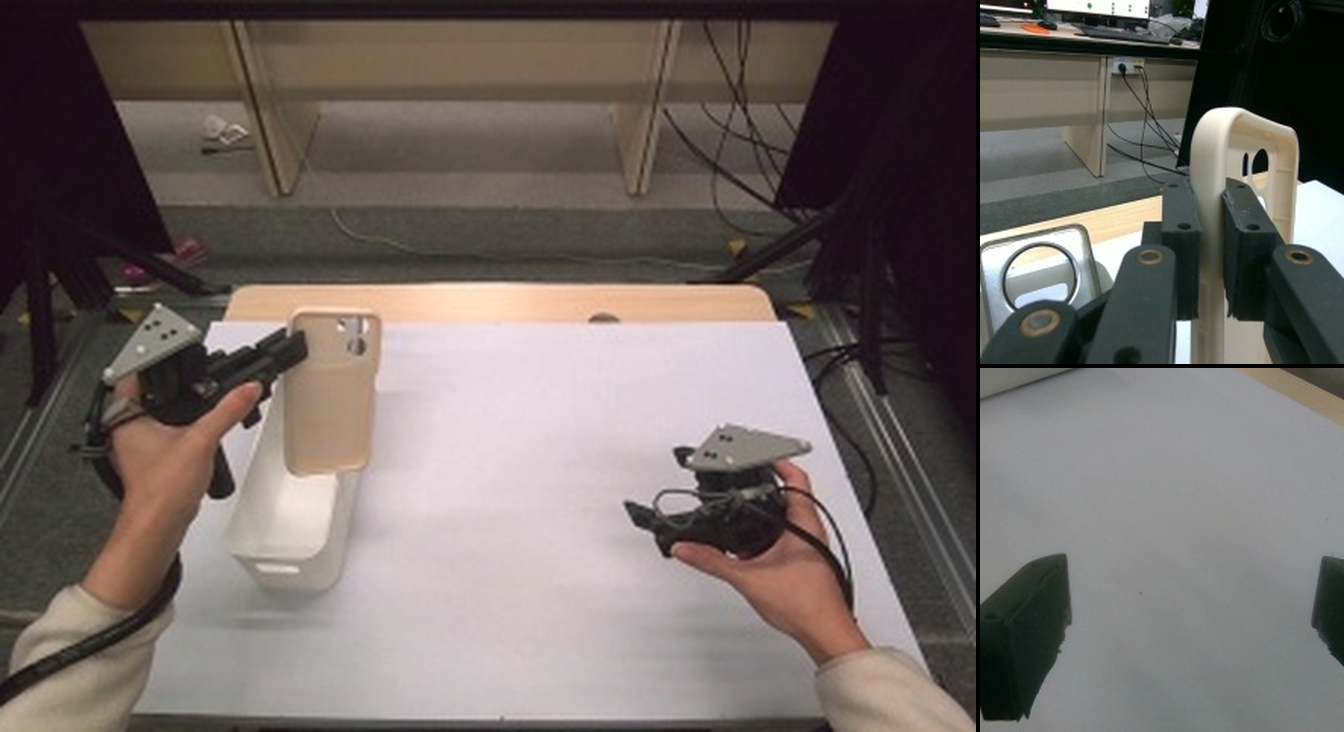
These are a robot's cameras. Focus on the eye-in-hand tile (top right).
please estimate depth for the point at [1334, 181]
[m] A rough figure will do. Reply in plain English.
The depth of the point at [1334, 181] is 1.2 m.
What is the distance between the camera and the point at [998, 144] in m? A rough figure will do. Reply in plain English.
The estimated depth of the point at [998, 144] from the camera is 2.1 m.
Which object has the greater depth, the point at [1275, 325] or the point at [1334, 195]? Reply in plain English.
Between the point at [1275, 325] and the point at [1334, 195], the more distant from the lens is the point at [1334, 195].
Tell me the distance between the grey case seen at [1034, 269] and the point at [998, 144]. [m] A rough figure will do. Reply in plain English.
The estimated distance from the point at [998, 144] to the grey case seen at [1034, 269] is 2.1 m.
depth from camera for the point at [1141, 18]
[m] A rough figure will do. Reply in plain English.
The distance between the lens and the point at [1141, 18] is 1.9 m.
Relative to the camera, is the grey case seen at [1034, 269] farther off than the point at [1176, 96]?
Nope
How far is the point at [1126, 24] from me, looking through this camera in m? A rough figure will do. Reply in plain English.
Relative to the camera, the point at [1126, 24] sits at a depth of 1.9 m.
